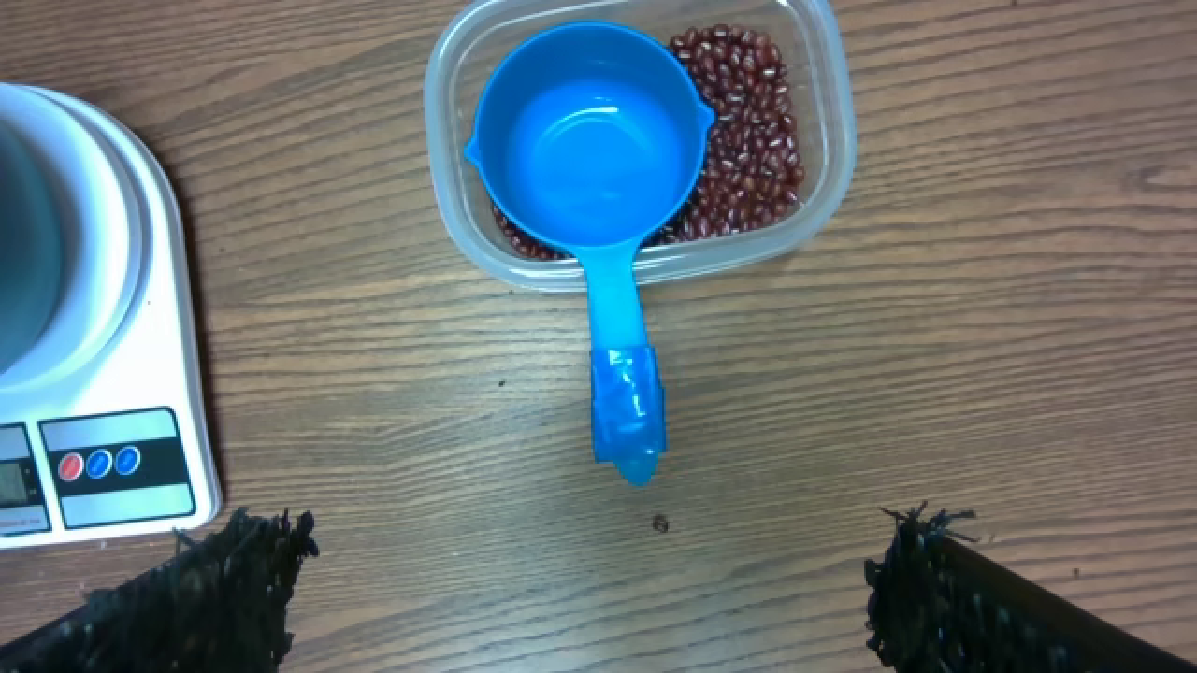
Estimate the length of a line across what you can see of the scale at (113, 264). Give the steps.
Physical size ≈ 20.5 cm
Opposite edges: (111, 116), (111, 537)
Size in the image = 537 - 116 = 421 px
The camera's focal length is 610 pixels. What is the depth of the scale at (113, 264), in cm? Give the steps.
Distance = focal length * physical size / size in the image = 610 * 20.5 / 421 = 29.7 cm
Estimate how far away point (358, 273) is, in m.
0.305
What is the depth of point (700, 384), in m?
0.299
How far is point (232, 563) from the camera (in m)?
0.079
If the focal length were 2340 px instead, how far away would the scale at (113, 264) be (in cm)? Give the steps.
Distance = focal length * physical size / size in the image = 2340 * 20.5 / 421 = 113.9 cm
